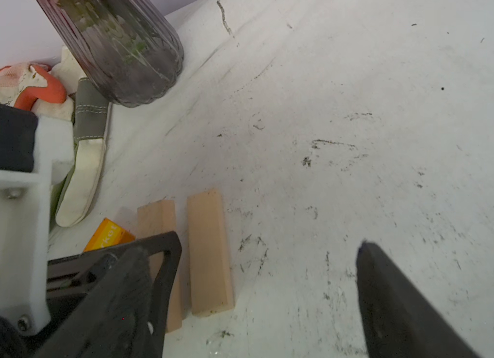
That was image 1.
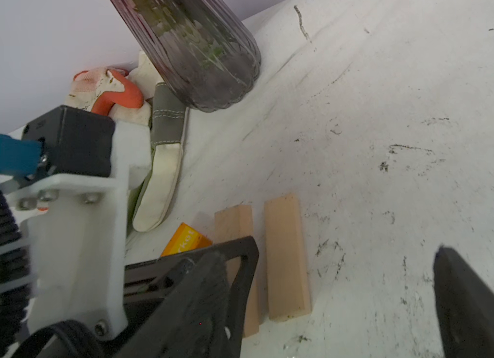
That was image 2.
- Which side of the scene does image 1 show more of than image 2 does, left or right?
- right
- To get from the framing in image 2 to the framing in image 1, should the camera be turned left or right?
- right
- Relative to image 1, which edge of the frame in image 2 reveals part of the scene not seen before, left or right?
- left
